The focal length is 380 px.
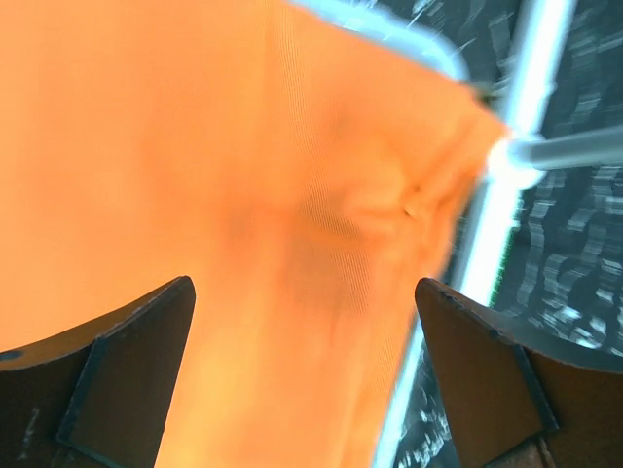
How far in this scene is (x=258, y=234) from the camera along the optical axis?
7.80 inches

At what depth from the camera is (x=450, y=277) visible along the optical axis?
1.219 feet

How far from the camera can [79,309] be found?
18.4 cm

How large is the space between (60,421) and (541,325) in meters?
0.44

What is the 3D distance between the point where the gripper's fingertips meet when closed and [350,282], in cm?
5.2

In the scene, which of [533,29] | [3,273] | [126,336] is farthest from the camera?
[533,29]

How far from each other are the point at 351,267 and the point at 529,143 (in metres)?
0.24

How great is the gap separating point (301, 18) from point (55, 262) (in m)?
0.16

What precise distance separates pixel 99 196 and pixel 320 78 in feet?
0.39

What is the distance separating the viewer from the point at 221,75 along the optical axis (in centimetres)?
17.9

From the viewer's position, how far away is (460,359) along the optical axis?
0.356ft

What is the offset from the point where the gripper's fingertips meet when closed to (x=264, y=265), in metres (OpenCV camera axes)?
(-0.023, -0.005, 0.049)

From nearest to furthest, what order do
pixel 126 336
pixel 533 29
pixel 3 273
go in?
pixel 126 336, pixel 3 273, pixel 533 29

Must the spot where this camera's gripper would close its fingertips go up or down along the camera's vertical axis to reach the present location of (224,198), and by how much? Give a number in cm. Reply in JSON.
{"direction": "up", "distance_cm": 3.9}

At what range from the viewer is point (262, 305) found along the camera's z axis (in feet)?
0.65

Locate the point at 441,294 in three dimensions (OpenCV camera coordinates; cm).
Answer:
(4.2, 1.9, 12.5)

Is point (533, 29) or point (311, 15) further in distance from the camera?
point (533, 29)

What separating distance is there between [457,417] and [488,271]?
0.27 m

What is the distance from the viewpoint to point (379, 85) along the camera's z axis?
0.18m

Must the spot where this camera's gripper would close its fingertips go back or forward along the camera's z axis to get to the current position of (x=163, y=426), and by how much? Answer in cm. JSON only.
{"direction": "back", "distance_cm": 3.2}

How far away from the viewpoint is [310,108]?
183 mm

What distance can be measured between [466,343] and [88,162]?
176mm

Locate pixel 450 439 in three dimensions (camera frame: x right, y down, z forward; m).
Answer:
(0.142, 0.208, 0.389)

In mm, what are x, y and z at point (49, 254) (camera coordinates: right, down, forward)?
(-125, 8, 178)

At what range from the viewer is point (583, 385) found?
0.06 metres

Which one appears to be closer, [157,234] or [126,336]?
[126,336]

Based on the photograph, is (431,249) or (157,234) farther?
(431,249)
